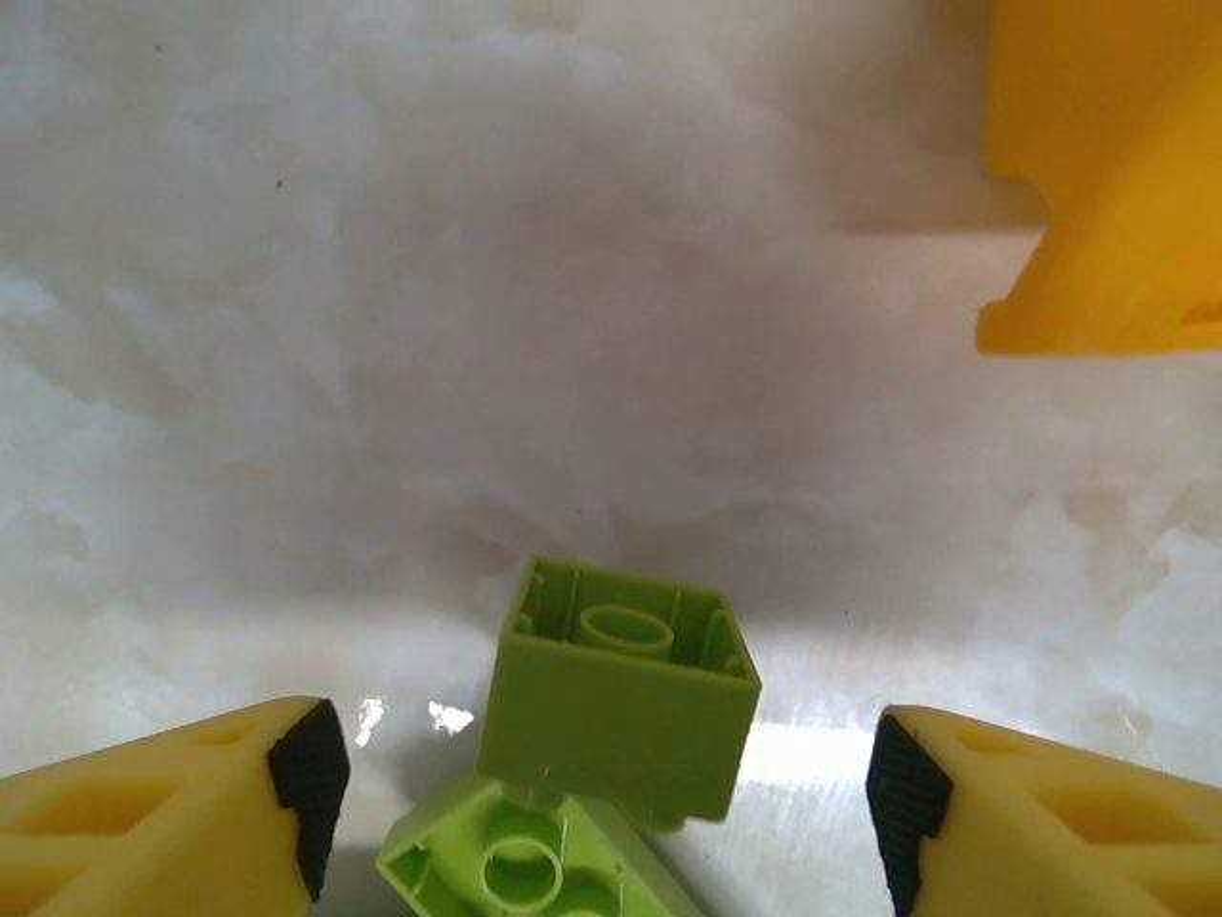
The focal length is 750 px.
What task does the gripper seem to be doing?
It seems to be about to pick up a toy brick.

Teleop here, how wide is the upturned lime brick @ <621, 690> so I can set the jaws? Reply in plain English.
Close to 3.1 cm.

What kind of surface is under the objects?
A shiny, pale marbled surface.

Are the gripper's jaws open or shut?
The gripper's jaws are open, with a wide gap between them.

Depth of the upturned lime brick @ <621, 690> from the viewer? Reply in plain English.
8.8 cm.

